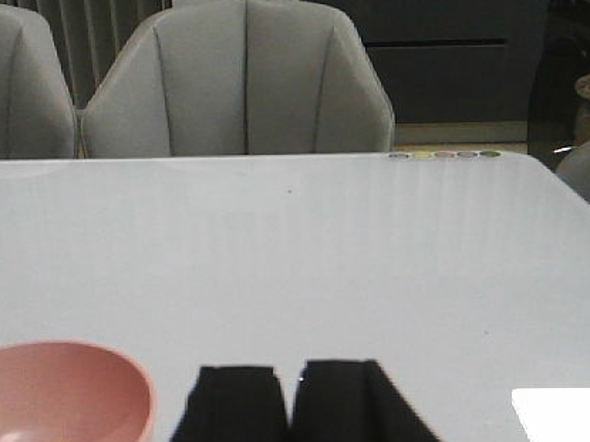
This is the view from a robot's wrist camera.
- What's the range from the camera to the spot at pixel column 194, row 272? A rough figure will do. Write numbers in words.
- five hundred eighty-six millimetres
- Measure the spot at pixel column 179, row 174 to the spot at pixel column 242, row 357, straight line. A rough figure will do. Write numbers in words.
- three hundred eighty-eight millimetres
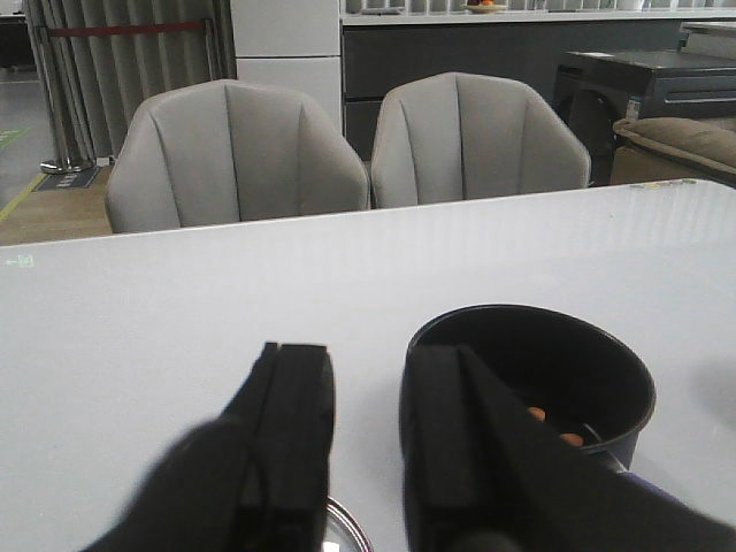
- What's the range from the camera to the spot at pixel column 557, row 338? A rough figure will do. Write numbers in words.
- four hundred sixty-six millimetres
- Measure the spot at pixel column 53, row 391 to the spot at pixel column 667, row 313, straight line. A rough figure will do. Write numbers in words.
- six hundred thirty-eight millimetres
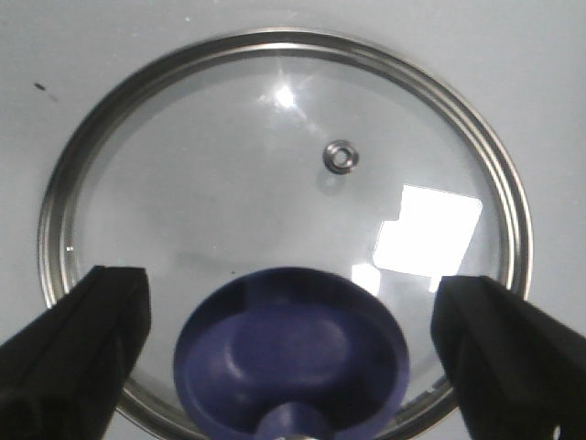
- What's the range from the camera to the spot at pixel column 473, row 138? A rough figure will do. Write numbers in words.
- one hundred fifty-eight millimetres
- Measure the spot at pixel column 504, row 405 to the spot at pixel column 79, row 181, straight line. A rough figure will do. Write numbers in words.
- one hundred forty-five millimetres
